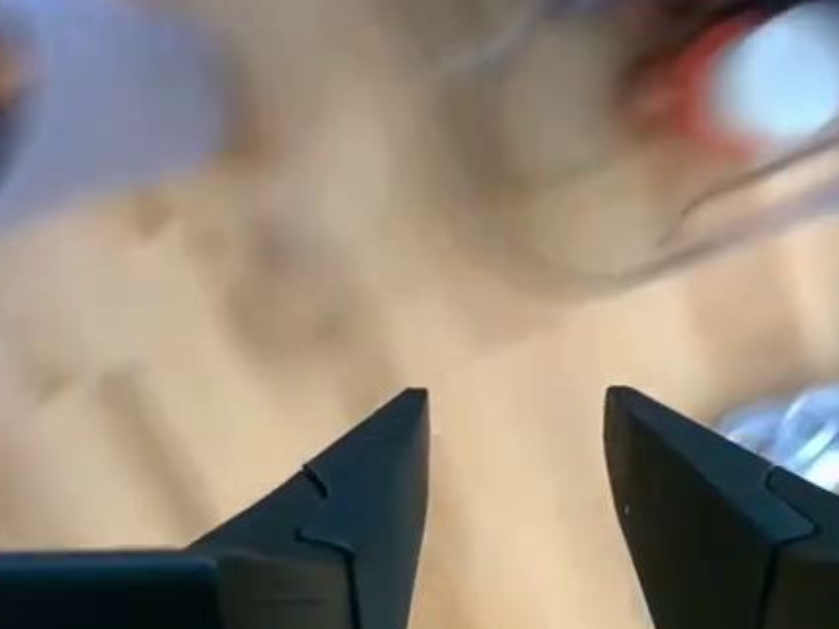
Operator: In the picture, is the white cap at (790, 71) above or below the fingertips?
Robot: In the picture, the white cap at (790, 71) is above the fingertips.
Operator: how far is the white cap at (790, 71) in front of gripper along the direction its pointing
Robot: 5.5 cm ahead.
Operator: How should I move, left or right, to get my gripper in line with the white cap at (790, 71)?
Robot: Confirmed: right.
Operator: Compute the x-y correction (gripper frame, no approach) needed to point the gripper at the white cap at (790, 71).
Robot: The gripper should go 6.1 cm to the right and 5.7 cm up.
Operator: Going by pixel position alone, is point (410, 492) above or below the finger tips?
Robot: Point (410, 492) appears below the finger tips in the shot.
